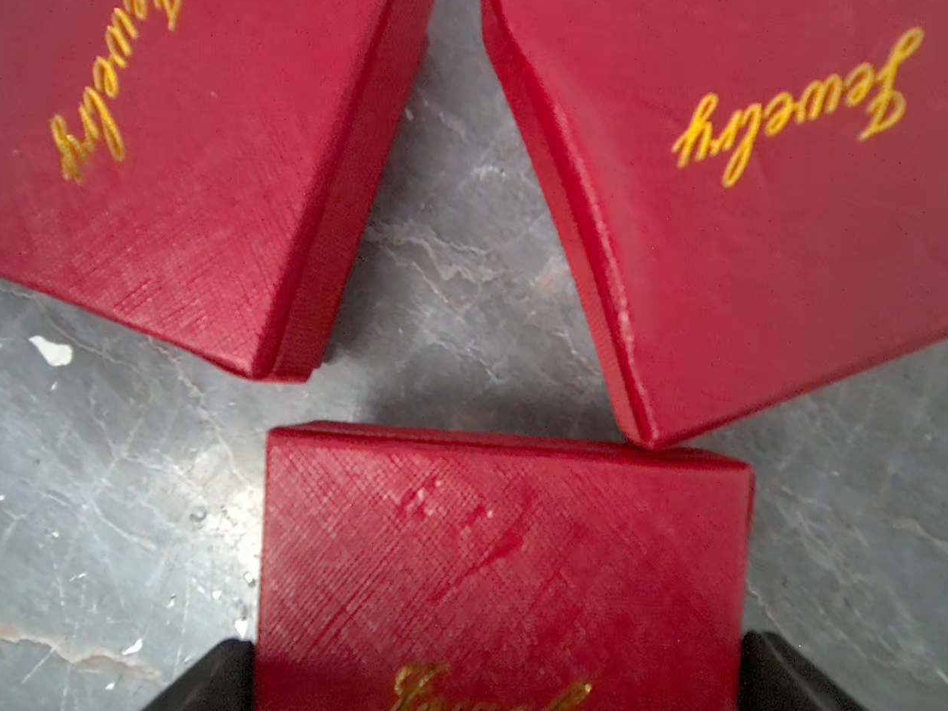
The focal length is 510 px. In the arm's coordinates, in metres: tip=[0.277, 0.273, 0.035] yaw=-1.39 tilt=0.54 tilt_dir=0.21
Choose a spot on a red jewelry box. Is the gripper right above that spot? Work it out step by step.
Red jewelry box: pixel (506, 588)
Going straight down, the gripper lands at: (502, 660)
Error right in the image ≈ 0.000 m
Error up in the image ≈ 0.016 m
Image right, in the arm's axes = (cos(yaw), sin(yaw)) = (cos(-1.39), sin(-1.39)) = (0.180, -0.984)
Image up, in the arm's axes = (-sin(yaw), cos(yaw)) = (0.984, 0.180)
Move = error right × image right + error up × image up = 0.000 × (0.180, -0.984) + 0.016 × (0.984, 0.180) = (0.016, 0.003) m
New position = tip + move = (0.277, 0.273) + (0.016, 0.003) = (0.293, 0.276) m
Length of the move = √(0.016² + 0.003²) = 0.016 m
Lined up (within 0.02 m)? 0.016 < 0.02, so yes
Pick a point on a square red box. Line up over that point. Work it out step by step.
Square red box: pixel (783, 98)
Going straight down, the gripper lands at: (502, 660)
Error right in the image ≈ 0.047 m
Error up in the image ≈ 0.093 m
Image right, in the arm's axes = (cos(yaw), sin(yaw)) = (cos(-1.39), sin(-1.39)) = (0.180, -0.984)
Image up, in the arm's axes = (-sin(yaw), cos(yaw)) = (0.984, 0.180)
Move = error right × image right + error up × image up = 0.047 × (0.180, -0.984) + 0.093 × (0.984, 0.180) = (0.100, -0.030) m
New position = tip + move = (0.277, 0.273) + (0.100, -0.030) = (0.377, 0.243) m
Length of the move = √(0.100² + (-0.030)²) = 0.104 m
Lined up before the move (within 0.02 m)? 0.104 ≥ 0.02, so no
